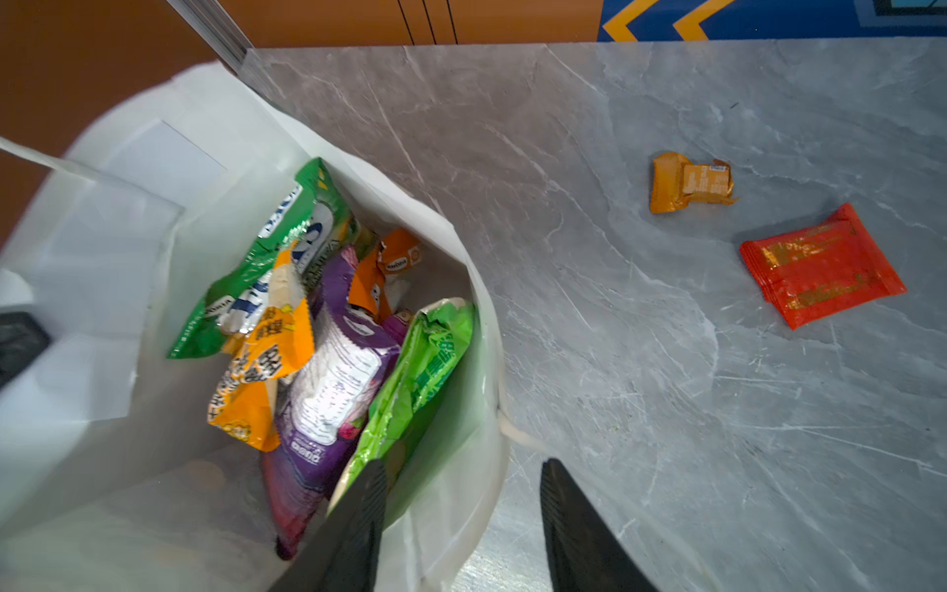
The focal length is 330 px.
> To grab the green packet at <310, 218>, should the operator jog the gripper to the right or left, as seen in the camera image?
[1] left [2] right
[1] left
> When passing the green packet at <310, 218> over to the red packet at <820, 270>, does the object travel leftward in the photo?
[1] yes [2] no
[2] no
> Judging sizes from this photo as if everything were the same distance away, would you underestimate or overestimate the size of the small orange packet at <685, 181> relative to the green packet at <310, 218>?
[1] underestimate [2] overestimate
[1] underestimate
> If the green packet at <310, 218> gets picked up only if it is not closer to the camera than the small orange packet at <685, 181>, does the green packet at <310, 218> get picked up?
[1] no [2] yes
[1] no
